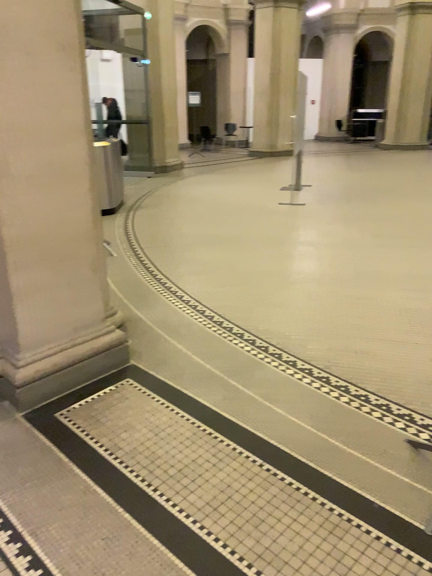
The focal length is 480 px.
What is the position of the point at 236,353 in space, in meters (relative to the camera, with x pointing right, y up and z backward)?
(0.14, -0.47, -3.13)

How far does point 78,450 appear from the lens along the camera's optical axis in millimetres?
2244

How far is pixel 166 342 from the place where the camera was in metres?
3.28

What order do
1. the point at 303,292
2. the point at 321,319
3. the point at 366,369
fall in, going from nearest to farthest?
the point at 366,369
the point at 321,319
the point at 303,292

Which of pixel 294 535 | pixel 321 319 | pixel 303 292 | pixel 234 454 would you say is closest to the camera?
pixel 294 535

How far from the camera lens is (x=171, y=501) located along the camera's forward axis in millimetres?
1947

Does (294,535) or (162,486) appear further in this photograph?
(162,486)

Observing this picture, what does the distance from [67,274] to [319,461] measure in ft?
5.31

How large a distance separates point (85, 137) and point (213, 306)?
177 cm

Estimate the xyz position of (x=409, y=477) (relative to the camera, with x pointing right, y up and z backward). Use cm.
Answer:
(84, -84, -206)

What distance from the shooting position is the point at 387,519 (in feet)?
6.09

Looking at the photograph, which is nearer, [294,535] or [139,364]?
[294,535]

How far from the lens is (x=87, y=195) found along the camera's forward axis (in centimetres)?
262

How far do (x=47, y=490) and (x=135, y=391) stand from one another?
789mm

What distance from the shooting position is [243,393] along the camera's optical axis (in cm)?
269

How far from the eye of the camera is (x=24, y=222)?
2406 millimetres

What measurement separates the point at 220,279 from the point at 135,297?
832mm

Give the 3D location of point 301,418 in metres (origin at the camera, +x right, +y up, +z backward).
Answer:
(0.45, -0.71, -2.47)

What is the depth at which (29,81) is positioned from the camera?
2.24 meters

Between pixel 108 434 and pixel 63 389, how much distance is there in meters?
0.49

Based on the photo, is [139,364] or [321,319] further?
[321,319]

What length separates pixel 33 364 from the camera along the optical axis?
2564mm

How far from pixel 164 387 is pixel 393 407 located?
1.26m
